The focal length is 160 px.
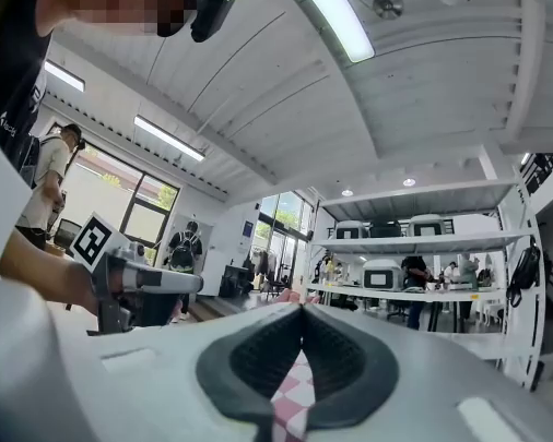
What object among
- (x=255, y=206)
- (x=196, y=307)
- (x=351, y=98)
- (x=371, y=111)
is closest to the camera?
(x=351, y=98)

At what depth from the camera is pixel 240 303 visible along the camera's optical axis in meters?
3.527

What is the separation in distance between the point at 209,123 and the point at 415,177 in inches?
271.59

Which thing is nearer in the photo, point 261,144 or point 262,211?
point 261,144

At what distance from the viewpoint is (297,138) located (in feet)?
7.364

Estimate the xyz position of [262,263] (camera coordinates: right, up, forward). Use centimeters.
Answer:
(-45.0, -135.1, 517.8)

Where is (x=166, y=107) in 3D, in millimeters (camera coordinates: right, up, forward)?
(-1569, 1546, 1859)

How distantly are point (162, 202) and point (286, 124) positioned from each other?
3523 millimetres

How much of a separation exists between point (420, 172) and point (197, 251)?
744.6 centimetres

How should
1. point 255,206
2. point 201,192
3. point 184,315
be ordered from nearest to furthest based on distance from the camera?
point 184,315
point 201,192
point 255,206

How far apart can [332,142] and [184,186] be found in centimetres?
355.7

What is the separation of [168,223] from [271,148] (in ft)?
9.831

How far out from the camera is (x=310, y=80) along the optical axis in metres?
1.399

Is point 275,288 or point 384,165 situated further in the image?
point 275,288

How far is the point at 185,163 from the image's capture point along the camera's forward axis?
348.4cm

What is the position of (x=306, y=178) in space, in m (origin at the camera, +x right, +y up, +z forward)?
(0.513, 0.748, 2.784)

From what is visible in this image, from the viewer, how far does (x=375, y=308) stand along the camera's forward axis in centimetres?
452.4

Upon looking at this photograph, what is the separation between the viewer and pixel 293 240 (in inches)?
256.90

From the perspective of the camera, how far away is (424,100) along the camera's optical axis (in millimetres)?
1120

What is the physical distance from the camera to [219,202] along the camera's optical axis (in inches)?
177.83

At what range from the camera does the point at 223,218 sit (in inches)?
180.10

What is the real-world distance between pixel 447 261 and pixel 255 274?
728.6 cm

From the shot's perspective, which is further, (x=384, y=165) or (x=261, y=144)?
(x=261, y=144)
